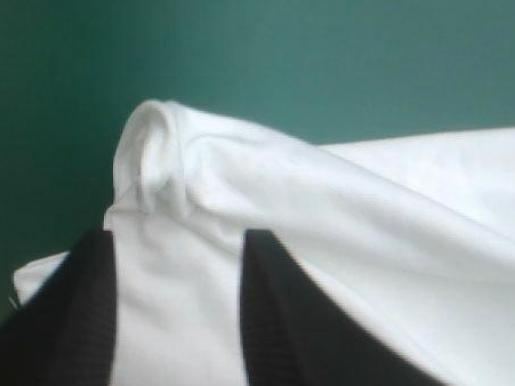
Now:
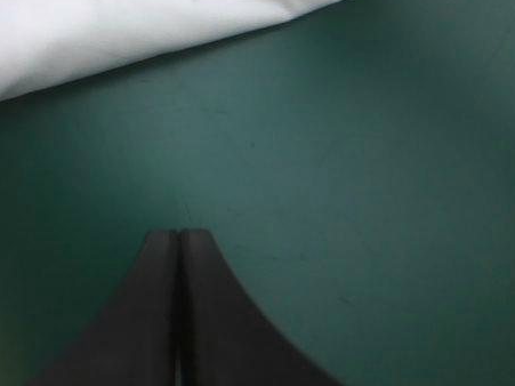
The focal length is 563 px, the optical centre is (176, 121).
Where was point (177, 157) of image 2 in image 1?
out of view
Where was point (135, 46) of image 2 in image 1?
out of view
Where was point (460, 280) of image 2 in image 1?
out of view
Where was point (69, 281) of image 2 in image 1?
out of view
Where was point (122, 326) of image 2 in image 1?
on the gripper
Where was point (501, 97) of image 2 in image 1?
out of view
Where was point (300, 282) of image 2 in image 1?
out of view
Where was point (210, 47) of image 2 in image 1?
out of view
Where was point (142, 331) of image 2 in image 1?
on the gripper
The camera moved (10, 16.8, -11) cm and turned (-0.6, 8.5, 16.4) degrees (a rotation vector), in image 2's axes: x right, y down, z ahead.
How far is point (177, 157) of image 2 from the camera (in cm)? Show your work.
Same point in image 1: out of view, so can't triangulate
Estimated depth ~ 30.6 cm
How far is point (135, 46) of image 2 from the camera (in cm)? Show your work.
Same point in image 1: out of view, so can't triangulate
Estimated depth ~ 30.6 cm
